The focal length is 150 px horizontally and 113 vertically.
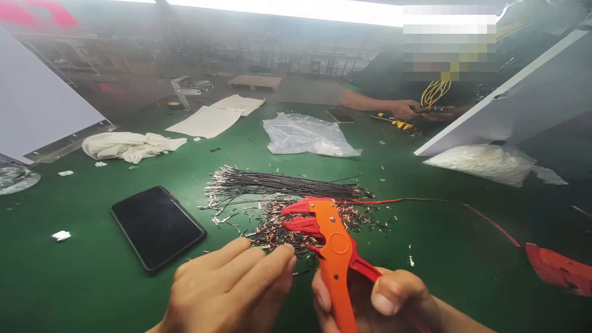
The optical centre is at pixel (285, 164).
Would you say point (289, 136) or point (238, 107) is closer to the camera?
point (289, 136)

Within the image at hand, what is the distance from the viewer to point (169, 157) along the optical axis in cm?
37.3

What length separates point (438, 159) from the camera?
408mm

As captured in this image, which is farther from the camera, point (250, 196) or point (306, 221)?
point (250, 196)

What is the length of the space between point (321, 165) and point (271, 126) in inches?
8.36

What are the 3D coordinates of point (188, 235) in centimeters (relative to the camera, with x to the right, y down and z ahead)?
(-14.8, 14.3, 22.3)

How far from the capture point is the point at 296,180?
1.070ft

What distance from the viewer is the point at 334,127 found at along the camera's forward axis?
1.737 feet

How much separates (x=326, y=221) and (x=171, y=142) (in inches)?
18.16

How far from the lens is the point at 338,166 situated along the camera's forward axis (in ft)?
1.259

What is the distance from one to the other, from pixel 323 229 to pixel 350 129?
1.755 feet

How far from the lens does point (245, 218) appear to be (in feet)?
0.849

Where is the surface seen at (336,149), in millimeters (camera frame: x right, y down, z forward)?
(136, -57, 394)

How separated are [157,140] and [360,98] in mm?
801

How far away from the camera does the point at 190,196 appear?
28.7 centimetres

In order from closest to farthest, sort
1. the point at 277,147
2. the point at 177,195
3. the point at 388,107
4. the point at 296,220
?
the point at 296,220
the point at 177,195
the point at 277,147
the point at 388,107

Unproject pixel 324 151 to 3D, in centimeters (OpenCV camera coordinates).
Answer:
(10.5, -5.0, 39.8)

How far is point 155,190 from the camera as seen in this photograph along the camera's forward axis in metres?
0.278

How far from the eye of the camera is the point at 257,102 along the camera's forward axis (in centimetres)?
69.2

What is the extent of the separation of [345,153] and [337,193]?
15.8 centimetres

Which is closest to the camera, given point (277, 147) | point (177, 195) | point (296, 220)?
point (296, 220)

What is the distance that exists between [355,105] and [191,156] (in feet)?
2.426

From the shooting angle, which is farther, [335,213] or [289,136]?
[289,136]
